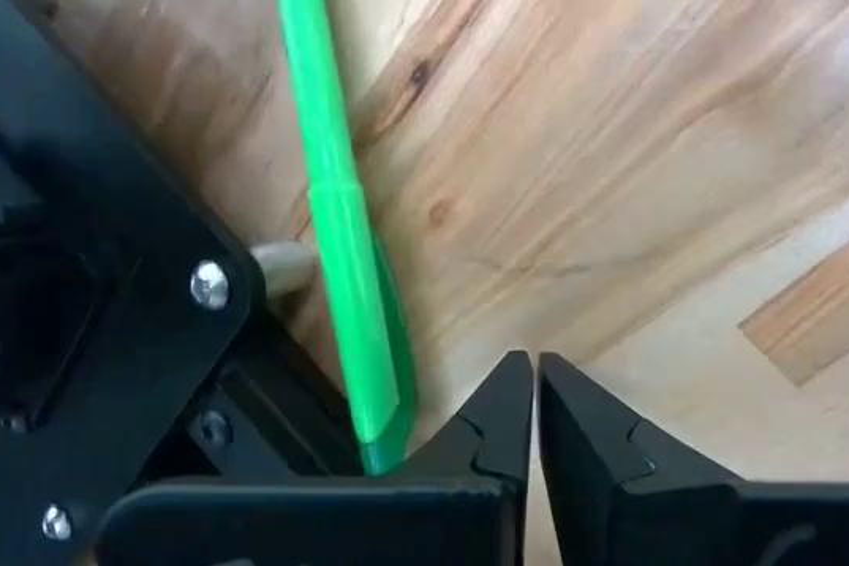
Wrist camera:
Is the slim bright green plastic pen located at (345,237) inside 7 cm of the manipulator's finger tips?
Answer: Yep
